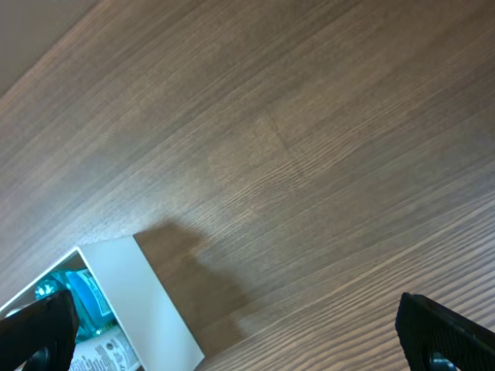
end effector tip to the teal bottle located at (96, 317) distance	12 in
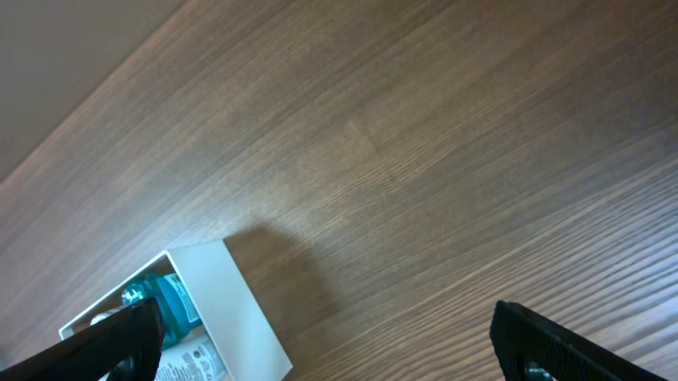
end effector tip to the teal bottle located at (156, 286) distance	12 in
